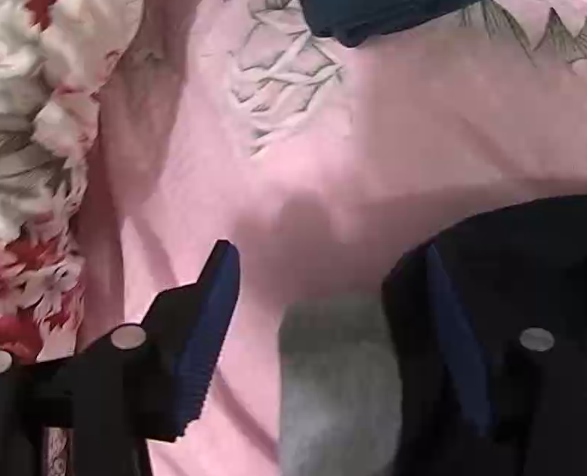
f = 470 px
Q1. Work out how far the spot at (x=518, y=80) is from the spot at (x=326, y=238).
(1) 5.0 cm
(2) 9.5 cm
A1. (2) 9.5 cm

Q2. Need depth of the spot at (x=518, y=80) from the camera.
(1) 50.5 cm
(2) 22.9 cm
(3) 34.0 cm
(4) 15.4 cm
A2. (4) 15.4 cm

Q3. Which is the more distant of the spot at (x=326, y=238) and the spot at (x=369, y=2)?
(1) the spot at (x=369, y=2)
(2) the spot at (x=326, y=238)
A3. (2) the spot at (x=326, y=238)

Q4. How far into the scene is the spot at (x=227, y=453), counting from the camera?
(1) 17.0 cm
(2) 68.6 cm
(3) 137.9 cm
(4) 34.1 cm
A4. (1) 17.0 cm

Q5. i need the depth for the spot at (x=195, y=84)
(1) 41.7 cm
(2) 21.1 cm
(3) 82.5 cm
A5. (2) 21.1 cm

Q6. Compute the depth of the spot at (x=446, y=47) in camera coordinates.
(1) 4.5 cm
(2) 7.0 cm
(3) 16.5 cm
(4) 10.7 cm
A6. (3) 16.5 cm

